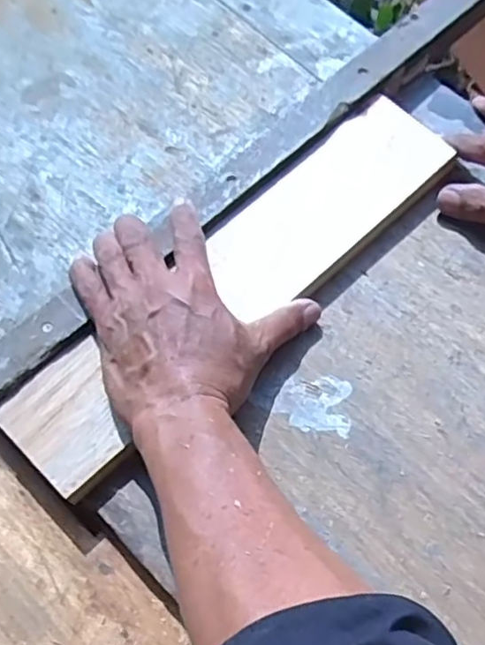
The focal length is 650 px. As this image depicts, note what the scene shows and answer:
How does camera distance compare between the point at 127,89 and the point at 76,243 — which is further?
the point at 127,89

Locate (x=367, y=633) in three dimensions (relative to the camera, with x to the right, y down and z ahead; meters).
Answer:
(0.040, 0.100, 0.194)

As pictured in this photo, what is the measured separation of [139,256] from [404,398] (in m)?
0.190

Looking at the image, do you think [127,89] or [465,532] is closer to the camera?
[465,532]

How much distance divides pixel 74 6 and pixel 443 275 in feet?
1.276

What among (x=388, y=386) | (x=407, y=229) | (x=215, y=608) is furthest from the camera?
(x=407, y=229)

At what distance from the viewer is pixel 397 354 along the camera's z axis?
434 mm

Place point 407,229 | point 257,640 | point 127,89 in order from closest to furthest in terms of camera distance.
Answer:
point 257,640 → point 407,229 → point 127,89

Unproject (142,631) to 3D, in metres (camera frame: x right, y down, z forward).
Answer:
(-0.061, 0.187, 0.374)

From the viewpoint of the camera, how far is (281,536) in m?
0.262

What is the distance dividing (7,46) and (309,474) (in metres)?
0.437

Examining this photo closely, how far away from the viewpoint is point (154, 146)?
534 millimetres

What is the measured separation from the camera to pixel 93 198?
0.515m

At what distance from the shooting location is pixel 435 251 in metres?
0.469

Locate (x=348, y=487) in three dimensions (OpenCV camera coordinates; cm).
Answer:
(6.6, 10.3, 39.2)

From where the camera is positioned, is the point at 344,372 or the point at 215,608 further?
the point at 344,372

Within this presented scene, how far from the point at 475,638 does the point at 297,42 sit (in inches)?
18.64

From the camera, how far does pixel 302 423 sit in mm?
415

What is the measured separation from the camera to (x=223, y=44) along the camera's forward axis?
1.905ft

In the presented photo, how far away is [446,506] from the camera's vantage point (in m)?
0.381

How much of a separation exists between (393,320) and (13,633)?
31.4 centimetres

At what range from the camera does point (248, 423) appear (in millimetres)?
419

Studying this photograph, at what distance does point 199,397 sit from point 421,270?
7.81 inches
